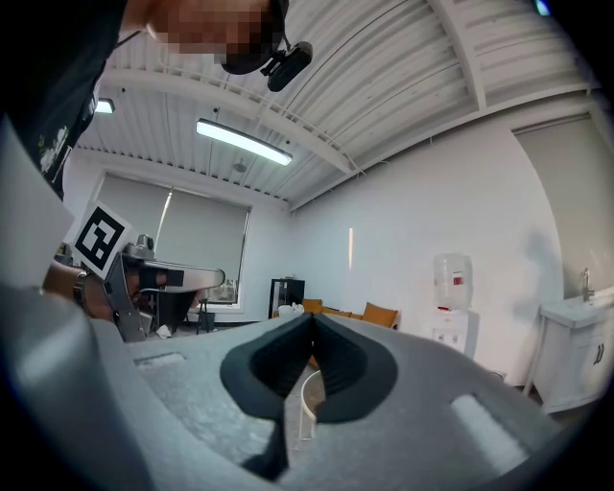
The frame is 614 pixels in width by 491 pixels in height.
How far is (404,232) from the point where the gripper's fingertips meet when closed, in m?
1.811

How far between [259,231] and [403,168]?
3009mm

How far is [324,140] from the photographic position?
185.0cm

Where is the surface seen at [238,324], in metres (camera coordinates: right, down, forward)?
(-1.496, 1.804, 2.545)

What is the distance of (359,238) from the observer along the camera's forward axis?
6.705 feet

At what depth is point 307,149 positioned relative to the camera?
2023 millimetres

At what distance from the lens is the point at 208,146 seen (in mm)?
1825

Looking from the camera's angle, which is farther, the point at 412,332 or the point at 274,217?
the point at 274,217

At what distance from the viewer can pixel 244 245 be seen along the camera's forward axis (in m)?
3.009

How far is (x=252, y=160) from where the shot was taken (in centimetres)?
225.1

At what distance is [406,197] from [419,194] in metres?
0.171

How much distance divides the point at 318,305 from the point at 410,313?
1408 millimetres

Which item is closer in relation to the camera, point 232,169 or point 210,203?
point 232,169

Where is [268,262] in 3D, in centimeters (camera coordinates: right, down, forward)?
(-96.7, 55.5, 319.4)

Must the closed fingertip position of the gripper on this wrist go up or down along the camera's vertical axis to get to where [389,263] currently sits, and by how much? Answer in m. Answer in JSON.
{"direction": "down", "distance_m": 0.250}

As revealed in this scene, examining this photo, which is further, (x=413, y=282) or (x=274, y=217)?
(x=274, y=217)

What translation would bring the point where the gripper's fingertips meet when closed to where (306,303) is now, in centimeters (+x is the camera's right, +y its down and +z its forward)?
(-5.9, 111.3, 231.4)

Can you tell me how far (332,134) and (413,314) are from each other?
2424 millimetres

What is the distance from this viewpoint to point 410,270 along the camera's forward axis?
4.517 feet

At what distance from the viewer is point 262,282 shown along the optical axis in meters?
3.035

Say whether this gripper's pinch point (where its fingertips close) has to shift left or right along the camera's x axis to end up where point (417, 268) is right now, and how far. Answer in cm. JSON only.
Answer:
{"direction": "right", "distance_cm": 115.9}

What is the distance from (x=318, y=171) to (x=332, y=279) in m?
1.941

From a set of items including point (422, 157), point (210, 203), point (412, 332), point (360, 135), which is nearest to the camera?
point (412, 332)

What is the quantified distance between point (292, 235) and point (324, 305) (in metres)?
1.950

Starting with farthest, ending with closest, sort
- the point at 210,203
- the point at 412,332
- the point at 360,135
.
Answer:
the point at 210,203
the point at 360,135
the point at 412,332

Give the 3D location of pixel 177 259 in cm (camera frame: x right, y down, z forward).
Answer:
(-263.6, 42.5, 225.2)

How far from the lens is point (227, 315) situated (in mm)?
2465
